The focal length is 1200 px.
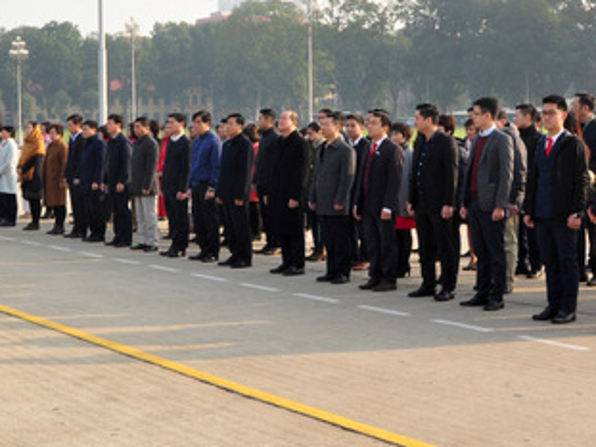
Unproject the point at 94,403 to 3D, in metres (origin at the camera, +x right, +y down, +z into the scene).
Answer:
(-1.28, 1.13, 7.60)

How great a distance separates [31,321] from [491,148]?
15.3 feet

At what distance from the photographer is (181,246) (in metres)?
16.2

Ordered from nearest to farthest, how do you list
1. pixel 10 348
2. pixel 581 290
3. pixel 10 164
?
pixel 10 348 < pixel 581 290 < pixel 10 164

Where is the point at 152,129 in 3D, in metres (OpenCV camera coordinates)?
(-2.16, -1.39, 17.82)

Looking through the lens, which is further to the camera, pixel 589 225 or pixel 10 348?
pixel 589 225

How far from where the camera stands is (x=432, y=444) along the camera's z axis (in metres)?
6.81

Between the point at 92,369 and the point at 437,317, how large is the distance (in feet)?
12.5

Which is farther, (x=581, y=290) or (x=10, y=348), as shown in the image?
(x=581, y=290)

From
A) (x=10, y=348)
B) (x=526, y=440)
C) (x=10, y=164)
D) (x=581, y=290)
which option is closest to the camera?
(x=526, y=440)

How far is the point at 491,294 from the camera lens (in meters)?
11.9

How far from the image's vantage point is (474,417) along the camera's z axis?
7.45 metres

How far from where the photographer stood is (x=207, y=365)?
8859 millimetres

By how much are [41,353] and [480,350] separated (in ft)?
11.1

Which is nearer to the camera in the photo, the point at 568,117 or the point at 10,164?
the point at 568,117

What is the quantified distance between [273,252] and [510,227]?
14.4 ft

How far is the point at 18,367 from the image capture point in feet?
28.4

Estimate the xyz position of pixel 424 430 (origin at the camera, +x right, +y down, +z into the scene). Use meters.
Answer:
(0.70, 1.17, 7.11)

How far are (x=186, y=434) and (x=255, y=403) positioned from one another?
34.2 inches

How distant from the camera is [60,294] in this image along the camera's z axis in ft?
41.0

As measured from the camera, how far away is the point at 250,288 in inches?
515

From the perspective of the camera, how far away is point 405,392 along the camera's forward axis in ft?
26.6

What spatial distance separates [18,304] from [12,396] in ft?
13.4
